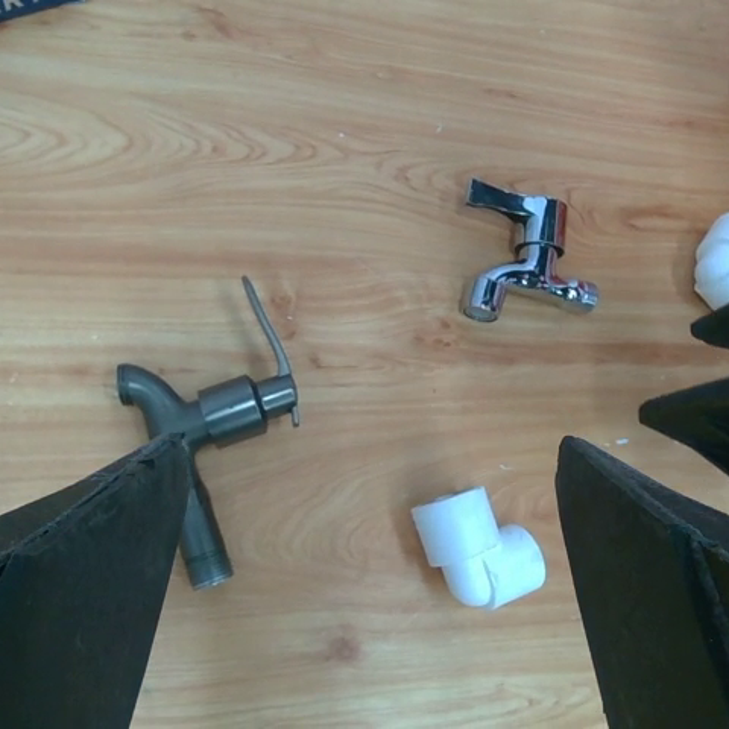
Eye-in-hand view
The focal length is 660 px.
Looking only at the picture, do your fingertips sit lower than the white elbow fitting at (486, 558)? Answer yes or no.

no

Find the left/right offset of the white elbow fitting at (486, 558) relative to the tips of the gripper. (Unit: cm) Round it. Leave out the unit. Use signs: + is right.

+5

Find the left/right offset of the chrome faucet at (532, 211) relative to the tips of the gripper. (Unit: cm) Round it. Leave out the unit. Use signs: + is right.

+9

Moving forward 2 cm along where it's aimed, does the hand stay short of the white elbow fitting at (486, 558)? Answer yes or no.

yes

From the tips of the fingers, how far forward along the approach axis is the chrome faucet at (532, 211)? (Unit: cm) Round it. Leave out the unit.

23

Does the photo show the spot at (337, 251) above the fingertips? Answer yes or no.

yes

